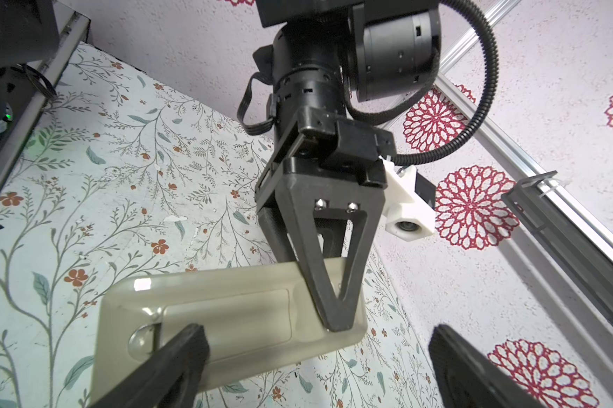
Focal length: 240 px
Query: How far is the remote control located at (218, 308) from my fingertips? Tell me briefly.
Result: Straight-line range from the fingertips to the remote control located at (218, 308): 0.046m.
